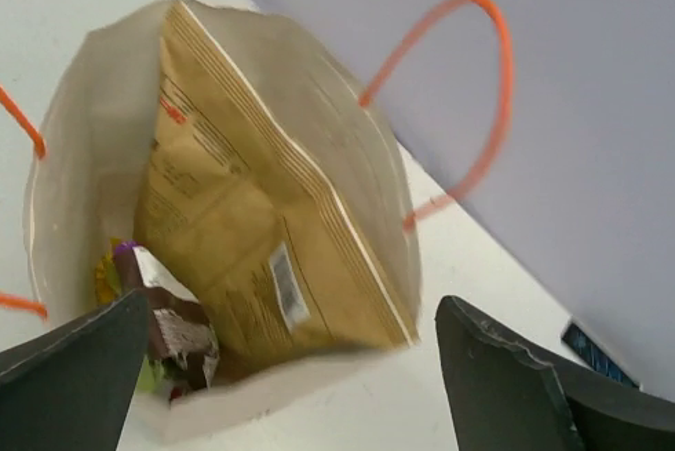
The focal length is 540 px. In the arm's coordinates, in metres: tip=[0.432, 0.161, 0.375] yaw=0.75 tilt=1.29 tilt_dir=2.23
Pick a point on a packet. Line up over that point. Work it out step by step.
Packet: at (273, 207)
Where the gripper would land: (188, 416)
Error right in the image ≈ 0.018 m
Error up in the image ≈ 0.090 m
Image right, in the arm's axes = (cos(yaw), sin(yaw)) = (cos(0.75), sin(0.75)) = (0.732, 0.682)
Image up, in the arm's axes = (-sin(yaw), cos(yaw)) = (-0.682, 0.732)
Move = error right × image right + error up × image up = 0.018 × (0.732, 0.682) + 0.090 × (-0.682, 0.732) = (-0.048, 0.078) m
Target = tip + move = (0.432, 0.161) + (-0.048, 0.078) = (0.384, 0.239) m
Length of the move = √((-0.048)² + 0.078²) = 0.092 m
Lined up before moving (within 0.02 m)? 0.092 ≥ 0.02, so no
